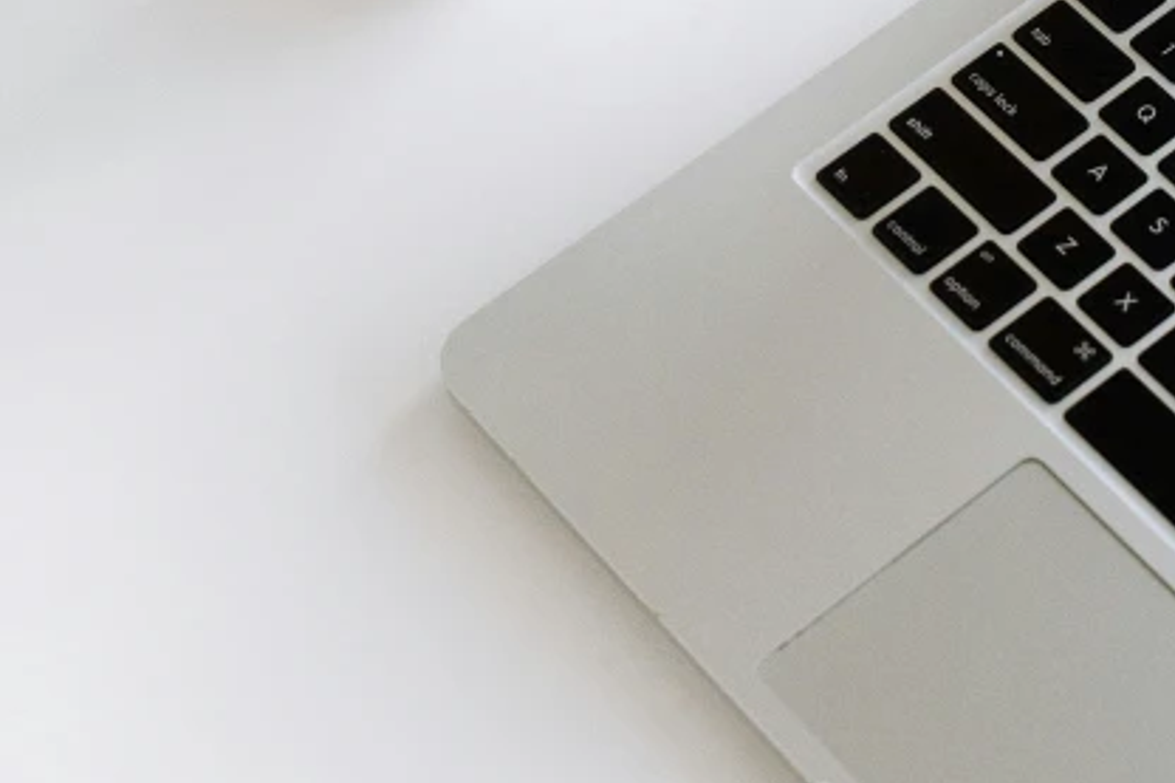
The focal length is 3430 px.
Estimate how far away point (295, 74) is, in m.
0.797
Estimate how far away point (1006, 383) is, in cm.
73.4
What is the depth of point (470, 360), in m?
0.741
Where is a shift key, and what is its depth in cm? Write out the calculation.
Position in the image: (973, 162)
Endpoints: (908, 108), (1038, 216)
Span in pixels = √((1038 - 908)² + (216 - 108)²) = 169 px
Real span ≈ 3.7 cm
Depth = focal length × real span / span in pixels = 3430 × 3.7 / 169 = 75.1 cm
